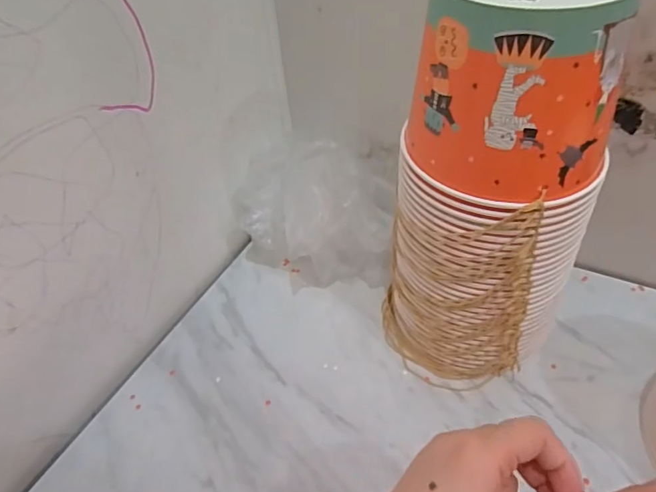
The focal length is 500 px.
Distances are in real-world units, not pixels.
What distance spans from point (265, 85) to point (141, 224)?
0.229 metres

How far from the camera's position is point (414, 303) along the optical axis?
1.601 feet

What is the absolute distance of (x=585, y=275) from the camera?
1.931ft

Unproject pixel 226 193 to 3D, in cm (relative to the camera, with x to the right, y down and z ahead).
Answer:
(-12.3, -6.6, 59.5)

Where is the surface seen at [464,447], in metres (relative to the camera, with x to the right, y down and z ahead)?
(0.070, 0.102, 0.264)

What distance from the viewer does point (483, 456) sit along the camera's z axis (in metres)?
0.259

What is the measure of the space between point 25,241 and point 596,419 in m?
0.518

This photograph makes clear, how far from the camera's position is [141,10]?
412mm

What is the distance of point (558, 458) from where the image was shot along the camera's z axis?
0.279 metres

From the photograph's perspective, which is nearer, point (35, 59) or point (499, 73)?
point (499, 73)

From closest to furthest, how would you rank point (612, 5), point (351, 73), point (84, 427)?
point (612, 5)
point (84, 427)
point (351, 73)

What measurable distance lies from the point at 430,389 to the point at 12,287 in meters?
0.383

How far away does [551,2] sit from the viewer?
0.306m

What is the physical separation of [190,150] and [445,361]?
1.121ft

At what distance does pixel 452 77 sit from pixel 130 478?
1.416 feet

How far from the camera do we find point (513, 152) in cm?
33.4

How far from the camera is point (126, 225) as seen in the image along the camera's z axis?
0.476 metres

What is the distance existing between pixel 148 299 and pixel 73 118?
0.216 m

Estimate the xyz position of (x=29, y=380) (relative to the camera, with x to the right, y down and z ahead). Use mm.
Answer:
(-264, 116, 447)

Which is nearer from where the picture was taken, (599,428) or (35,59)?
(35,59)

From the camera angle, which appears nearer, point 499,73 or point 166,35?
point 499,73

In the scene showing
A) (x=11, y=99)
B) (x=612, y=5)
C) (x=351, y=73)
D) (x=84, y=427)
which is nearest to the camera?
(x=612, y=5)

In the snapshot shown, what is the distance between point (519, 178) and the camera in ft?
1.132
